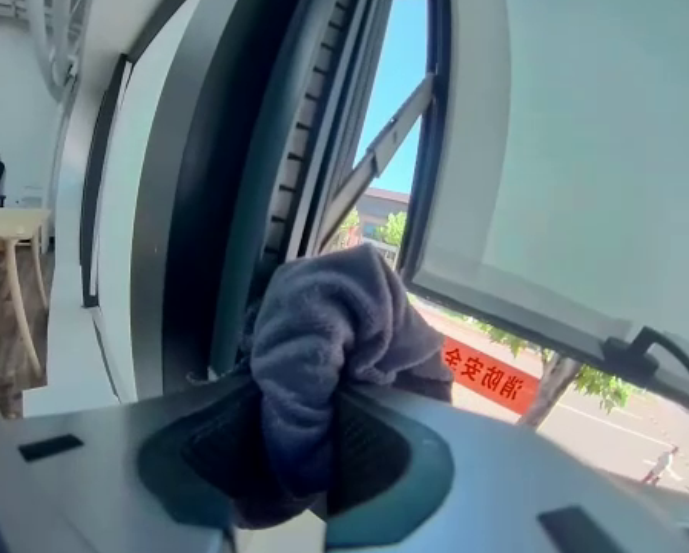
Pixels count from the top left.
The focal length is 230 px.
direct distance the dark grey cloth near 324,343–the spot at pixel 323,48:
0.130 m
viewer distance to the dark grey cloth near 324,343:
0.083 m
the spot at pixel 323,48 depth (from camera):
0.079 m
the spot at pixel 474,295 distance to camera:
0.352 m
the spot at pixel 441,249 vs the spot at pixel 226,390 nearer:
the spot at pixel 226,390
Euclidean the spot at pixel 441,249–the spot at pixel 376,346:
0.310 m
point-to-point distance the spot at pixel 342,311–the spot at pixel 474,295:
0.333 m
